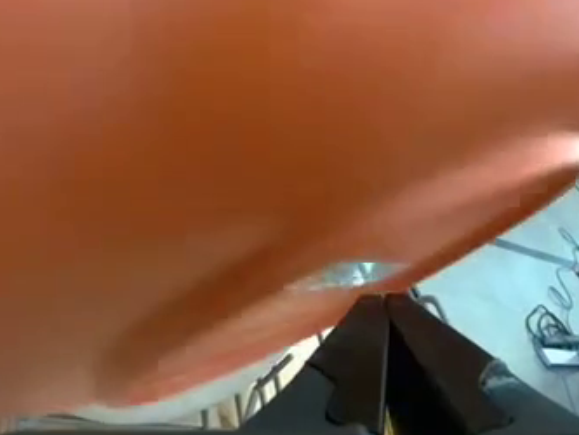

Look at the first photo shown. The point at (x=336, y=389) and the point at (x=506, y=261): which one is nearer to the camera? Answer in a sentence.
The point at (x=336, y=389) is nearer the lens.
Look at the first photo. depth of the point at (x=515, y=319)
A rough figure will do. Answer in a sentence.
I'd estimate 2.46 m.
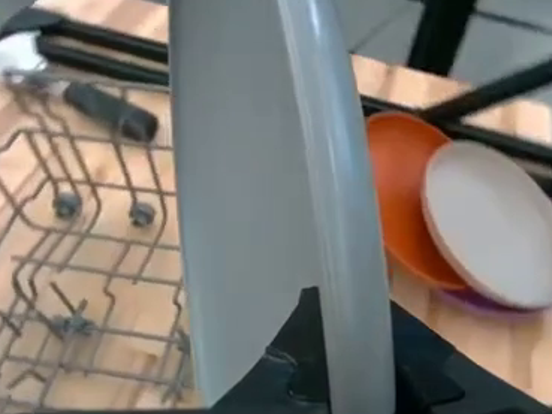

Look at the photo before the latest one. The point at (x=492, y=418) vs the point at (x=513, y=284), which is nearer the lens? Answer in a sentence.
The point at (x=492, y=418) is the nearer one.
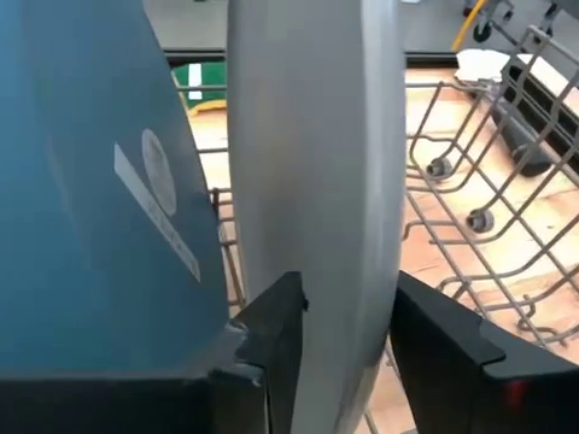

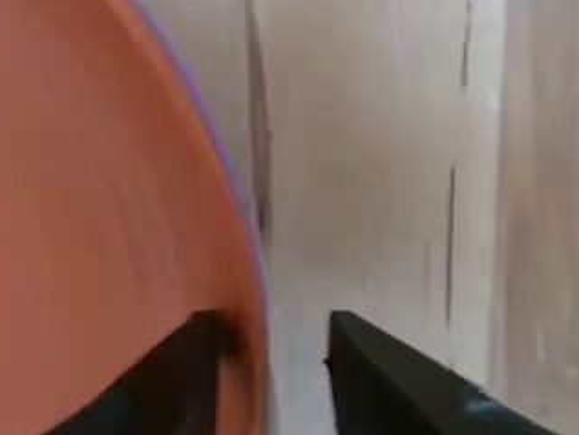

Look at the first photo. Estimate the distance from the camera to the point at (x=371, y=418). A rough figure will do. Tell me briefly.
Roughly 0.06 m.
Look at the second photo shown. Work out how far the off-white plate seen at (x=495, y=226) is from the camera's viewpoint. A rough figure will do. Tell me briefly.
0.50 m from the camera.
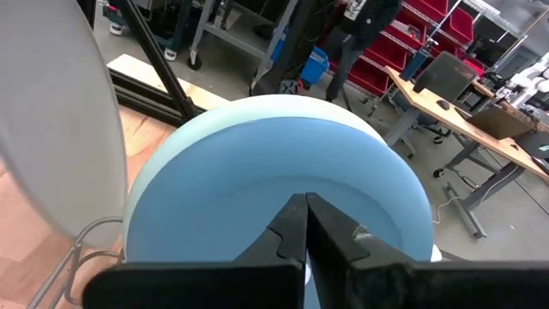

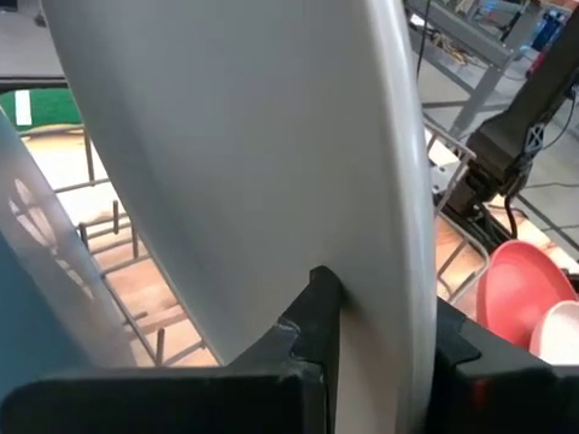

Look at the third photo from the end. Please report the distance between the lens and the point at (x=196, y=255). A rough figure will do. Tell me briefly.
Approximately 0.12 m.
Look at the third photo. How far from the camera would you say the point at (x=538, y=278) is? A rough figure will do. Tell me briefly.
0.38 m or so.
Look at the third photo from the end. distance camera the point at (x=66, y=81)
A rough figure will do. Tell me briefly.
Maybe 0.11 m.
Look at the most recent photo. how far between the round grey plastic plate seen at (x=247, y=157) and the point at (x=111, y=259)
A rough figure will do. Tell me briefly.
Looks like 0.31 m.
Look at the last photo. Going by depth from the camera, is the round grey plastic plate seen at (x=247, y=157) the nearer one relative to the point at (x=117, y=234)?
Yes.
